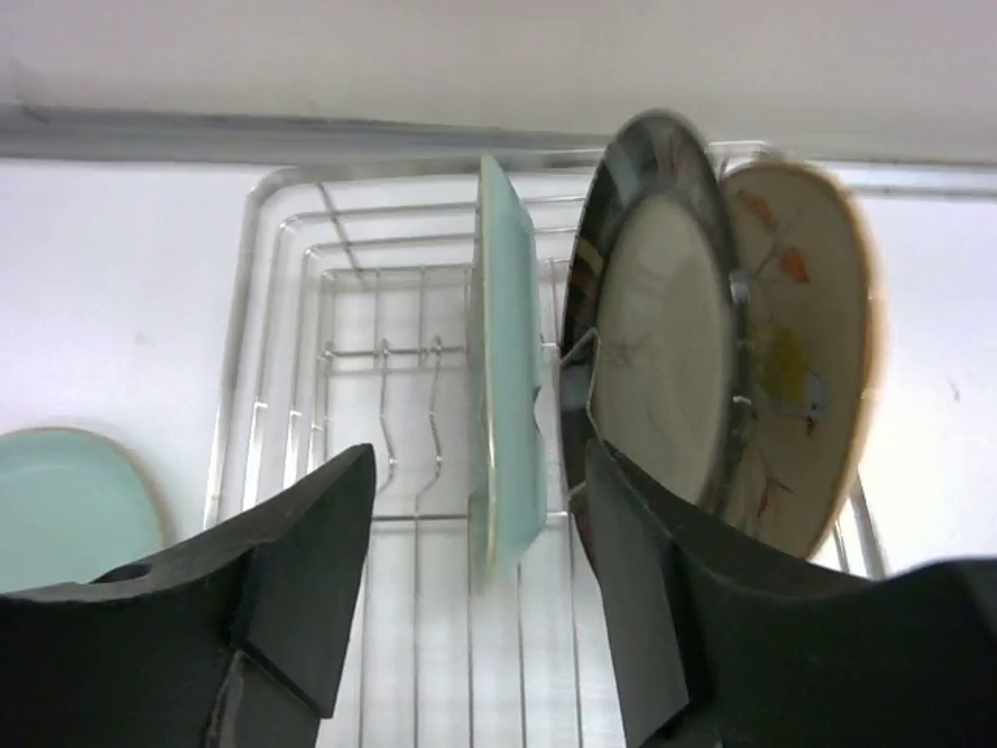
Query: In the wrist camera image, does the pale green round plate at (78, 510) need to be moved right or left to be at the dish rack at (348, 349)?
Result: right
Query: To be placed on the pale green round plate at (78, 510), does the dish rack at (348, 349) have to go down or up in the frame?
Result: down
